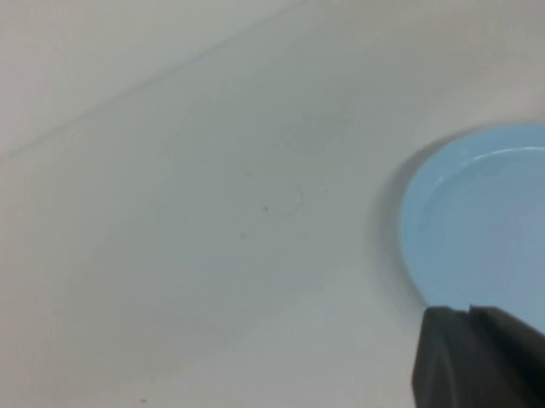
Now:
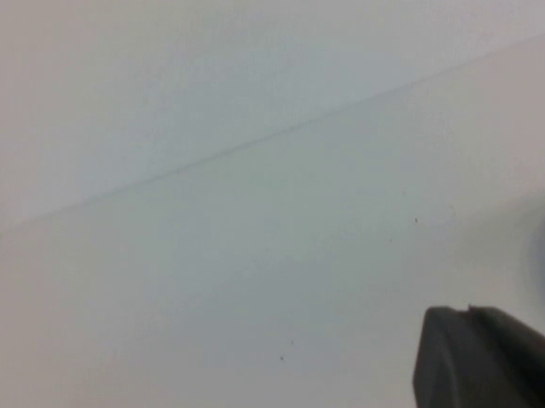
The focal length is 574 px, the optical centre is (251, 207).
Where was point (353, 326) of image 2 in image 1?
[216, 360]
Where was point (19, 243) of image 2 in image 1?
out of view
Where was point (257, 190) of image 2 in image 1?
[93, 201]
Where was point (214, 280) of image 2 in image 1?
[54, 324]
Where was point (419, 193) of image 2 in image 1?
[269, 189]
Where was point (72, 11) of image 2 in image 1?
out of view
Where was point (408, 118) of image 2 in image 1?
[248, 98]
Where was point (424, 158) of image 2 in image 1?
[270, 146]
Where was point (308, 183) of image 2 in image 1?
[150, 187]
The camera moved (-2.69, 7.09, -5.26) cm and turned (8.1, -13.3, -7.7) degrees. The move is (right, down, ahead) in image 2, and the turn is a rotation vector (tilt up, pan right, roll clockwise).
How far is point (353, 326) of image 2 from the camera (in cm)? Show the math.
In image 1: (216, 360)
Lens distortion: small
With the camera's turn undone = (216, 360) rotated by (-8.1, 13.3, 7.7) degrees = (324, 456)
Parallax in y = 456 - 326 = 130 px
Pixels from centre = 456 - 207 = 249 px
Depth = (focal length × move down - pixels from centre × move ahead) / parallax = (574 × 7.09 - 249 × (-5.26)) / 130 = (4069.66 - (-1309.74)) / 130 = 5379.4 / 130 = 41.4 cm
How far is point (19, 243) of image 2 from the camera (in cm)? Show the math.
In image 1: out of view, so can't triangulate
Depth ≈ 58.3 cm
